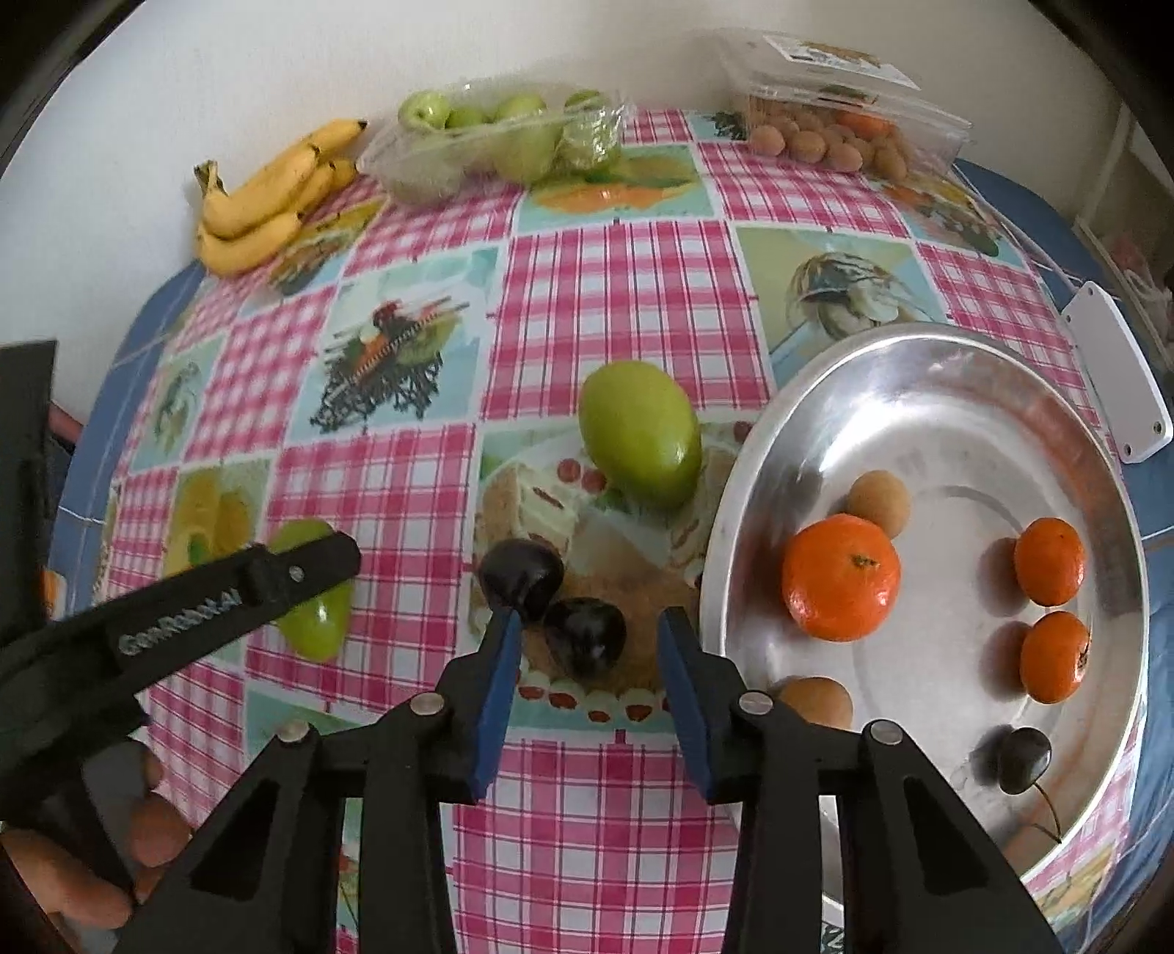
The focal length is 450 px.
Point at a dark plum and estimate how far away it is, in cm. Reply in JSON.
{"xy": [585, 635], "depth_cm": 13.0}
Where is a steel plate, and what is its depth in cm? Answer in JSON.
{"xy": [954, 368], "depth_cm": 13.6}
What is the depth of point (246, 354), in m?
0.24
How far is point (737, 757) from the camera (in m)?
0.07
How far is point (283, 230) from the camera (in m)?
0.28
